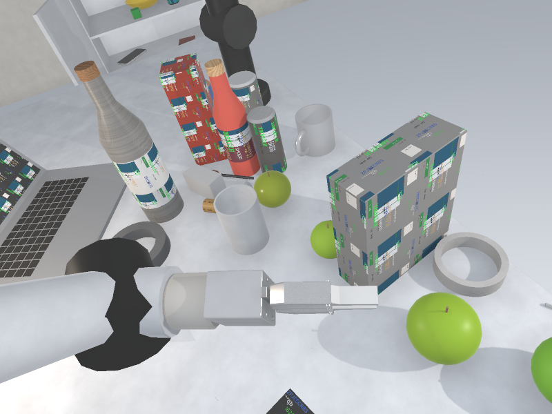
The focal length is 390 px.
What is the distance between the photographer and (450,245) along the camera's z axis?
576 mm

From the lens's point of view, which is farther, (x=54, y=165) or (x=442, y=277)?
(x=54, y=165)

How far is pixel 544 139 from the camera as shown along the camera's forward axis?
5.152 ft

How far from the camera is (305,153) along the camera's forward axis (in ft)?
2.539

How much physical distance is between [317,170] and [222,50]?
363 millimetres

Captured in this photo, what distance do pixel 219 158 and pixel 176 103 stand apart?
0.151 meters

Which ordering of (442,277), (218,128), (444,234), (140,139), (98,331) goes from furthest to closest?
(218,128) > (140,139) > (444,234) > (442,277) > (98,331)

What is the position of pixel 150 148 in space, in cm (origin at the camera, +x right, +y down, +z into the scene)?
(-21.1, -9.8, 65.4)

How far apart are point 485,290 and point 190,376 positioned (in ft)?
1.343

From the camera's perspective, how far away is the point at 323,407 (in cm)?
46.7

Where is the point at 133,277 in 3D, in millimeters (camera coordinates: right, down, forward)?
(-156, 77, 426)

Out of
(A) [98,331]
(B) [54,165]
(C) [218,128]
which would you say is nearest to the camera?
(A) [98,331]

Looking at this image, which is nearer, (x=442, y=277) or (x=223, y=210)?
(x=442, y=277)

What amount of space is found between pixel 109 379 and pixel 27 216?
45.6 cm

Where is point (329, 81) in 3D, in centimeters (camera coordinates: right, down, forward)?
(30.3, -71.4, 221.1)

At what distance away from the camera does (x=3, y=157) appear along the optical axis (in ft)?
2.830

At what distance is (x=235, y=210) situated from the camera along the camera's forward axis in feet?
2.176

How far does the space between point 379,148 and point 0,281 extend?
2.278 feet

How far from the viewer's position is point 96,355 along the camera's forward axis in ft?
1.339

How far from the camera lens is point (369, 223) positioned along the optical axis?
0.434m

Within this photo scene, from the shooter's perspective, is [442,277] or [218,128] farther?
[218,128]

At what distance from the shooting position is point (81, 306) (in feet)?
1.177

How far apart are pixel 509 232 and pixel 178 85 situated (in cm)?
116.6
